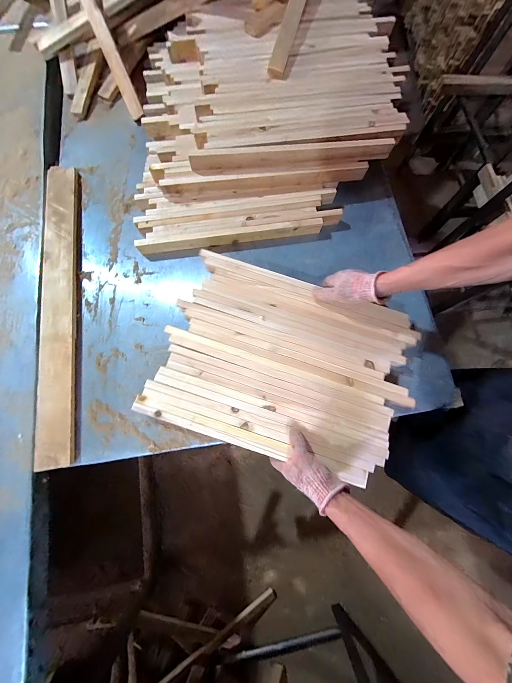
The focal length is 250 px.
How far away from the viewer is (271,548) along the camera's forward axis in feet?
3.334

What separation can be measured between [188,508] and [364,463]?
93.3 centimetres

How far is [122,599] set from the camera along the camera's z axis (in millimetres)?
836

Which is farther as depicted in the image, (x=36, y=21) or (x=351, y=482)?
(x=36, y=21)

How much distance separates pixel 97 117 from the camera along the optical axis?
0.728 metres

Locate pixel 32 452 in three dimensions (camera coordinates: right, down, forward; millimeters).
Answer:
(-455, 226, 504)

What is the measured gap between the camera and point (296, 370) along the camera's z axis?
0.530 metres

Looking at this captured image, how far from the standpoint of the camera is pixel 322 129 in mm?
592

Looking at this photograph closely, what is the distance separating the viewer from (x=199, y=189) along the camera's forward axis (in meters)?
0.616

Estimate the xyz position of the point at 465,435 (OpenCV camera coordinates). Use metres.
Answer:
(0.456, 0.204, 0.537)

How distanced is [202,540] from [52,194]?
52.82 inches

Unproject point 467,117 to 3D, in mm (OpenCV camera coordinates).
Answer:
(1038, -1100, 1214)

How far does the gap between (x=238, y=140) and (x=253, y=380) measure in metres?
0.561

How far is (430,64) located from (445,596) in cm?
225.8

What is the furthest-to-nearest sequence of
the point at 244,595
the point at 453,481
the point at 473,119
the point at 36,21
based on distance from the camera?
the point at 473,119, the point at 244,595, the point at 36,21, the point at 453,481

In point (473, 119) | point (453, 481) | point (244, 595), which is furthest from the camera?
point (473, 119)

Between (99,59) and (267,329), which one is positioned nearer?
(267,329)

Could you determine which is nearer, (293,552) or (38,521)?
(38,521)

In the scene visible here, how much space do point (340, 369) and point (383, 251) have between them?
0.351m

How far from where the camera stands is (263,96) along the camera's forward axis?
2.018 ft

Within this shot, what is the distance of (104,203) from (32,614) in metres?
0.900

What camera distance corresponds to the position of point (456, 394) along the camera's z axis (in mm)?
554

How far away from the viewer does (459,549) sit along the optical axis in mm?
1118
